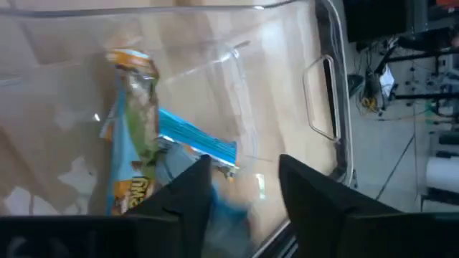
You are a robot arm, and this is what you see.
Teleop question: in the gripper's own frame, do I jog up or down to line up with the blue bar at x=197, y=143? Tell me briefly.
Move the gripper down.
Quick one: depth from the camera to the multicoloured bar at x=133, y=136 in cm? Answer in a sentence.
From where the picture was taken, the multicoloured bar at x=133, y=136 is about 15.8 cm away.
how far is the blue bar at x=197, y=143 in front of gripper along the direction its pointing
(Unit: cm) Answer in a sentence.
The approach-axis offset between the TCP and the blue bar at x=197, y=143 is 8.5 cm.
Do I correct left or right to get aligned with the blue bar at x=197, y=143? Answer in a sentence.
To line up with the blue bar at x=197, y=143, the gripper must shift left.
